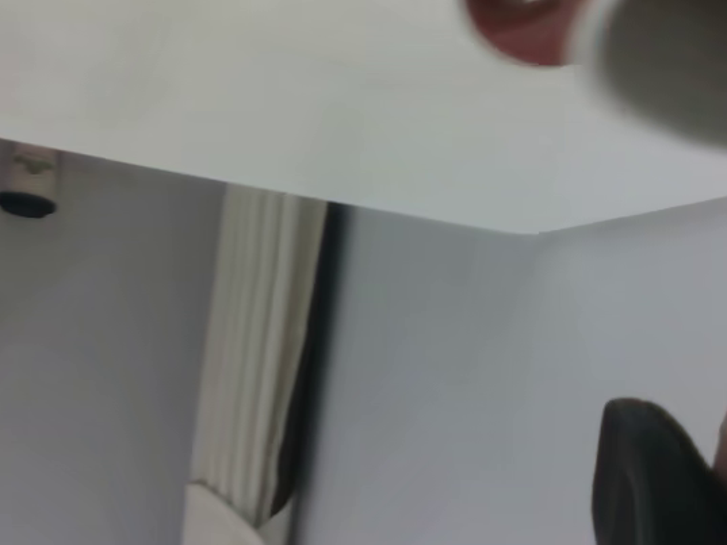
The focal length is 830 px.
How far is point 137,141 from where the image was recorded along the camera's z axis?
1.709 ft

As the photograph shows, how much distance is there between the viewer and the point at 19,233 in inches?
52.99

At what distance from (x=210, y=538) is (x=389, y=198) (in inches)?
29.30

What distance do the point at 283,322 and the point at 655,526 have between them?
109.4cm

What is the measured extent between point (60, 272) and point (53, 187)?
13.7 cm

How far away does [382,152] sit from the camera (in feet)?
1.59

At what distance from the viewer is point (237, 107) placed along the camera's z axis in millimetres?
434

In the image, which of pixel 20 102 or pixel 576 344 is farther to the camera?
pixel 576 344

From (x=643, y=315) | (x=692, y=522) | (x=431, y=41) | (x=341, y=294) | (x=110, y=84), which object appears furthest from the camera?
(x=341, y=294)

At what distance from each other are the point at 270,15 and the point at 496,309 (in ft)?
1.59

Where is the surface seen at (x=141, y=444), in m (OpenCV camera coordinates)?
(-0.357, 0.277, 1.348)

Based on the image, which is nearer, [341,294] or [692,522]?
[692,522]

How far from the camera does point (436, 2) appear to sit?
0.953 ft

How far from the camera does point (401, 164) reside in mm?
507

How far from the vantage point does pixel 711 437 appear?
1.617 feet

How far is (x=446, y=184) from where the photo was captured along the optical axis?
21.52 inches

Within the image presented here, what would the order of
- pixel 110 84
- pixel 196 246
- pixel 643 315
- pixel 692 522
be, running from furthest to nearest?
pixel 196 246, pixel 643 315, pixel 110 84, pixel 692 522

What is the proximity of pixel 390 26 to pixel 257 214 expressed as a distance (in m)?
0.92

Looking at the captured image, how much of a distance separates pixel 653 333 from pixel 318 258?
2.563 ft

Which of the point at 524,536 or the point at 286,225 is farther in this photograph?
the point at 286,225

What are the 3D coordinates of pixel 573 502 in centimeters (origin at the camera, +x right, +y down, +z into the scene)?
(15.2, 16.7, 60.4)

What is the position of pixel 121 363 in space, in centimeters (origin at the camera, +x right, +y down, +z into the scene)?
(-39.2, 14.7, 135.6)

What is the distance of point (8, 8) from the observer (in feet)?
1.14
